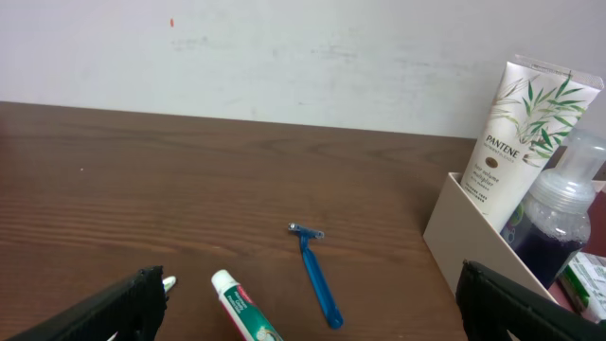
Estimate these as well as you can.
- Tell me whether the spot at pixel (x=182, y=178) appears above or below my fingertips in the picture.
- Above
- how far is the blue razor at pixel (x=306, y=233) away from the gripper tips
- ~257 mm
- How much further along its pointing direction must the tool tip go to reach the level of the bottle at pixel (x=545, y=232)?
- ~137 mm
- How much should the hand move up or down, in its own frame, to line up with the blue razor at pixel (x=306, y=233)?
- Down by 145 mm
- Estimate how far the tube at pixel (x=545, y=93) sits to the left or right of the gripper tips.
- Right by 183 mm
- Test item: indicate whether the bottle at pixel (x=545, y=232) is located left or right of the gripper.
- Right
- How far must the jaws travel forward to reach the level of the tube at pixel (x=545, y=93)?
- ~164 mm
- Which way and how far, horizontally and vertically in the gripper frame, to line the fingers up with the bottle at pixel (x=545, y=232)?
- Right by 203 mm, down by 87 mm
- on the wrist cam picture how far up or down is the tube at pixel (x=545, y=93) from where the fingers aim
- Up by 23 mm
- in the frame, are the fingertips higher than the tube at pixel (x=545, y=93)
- No
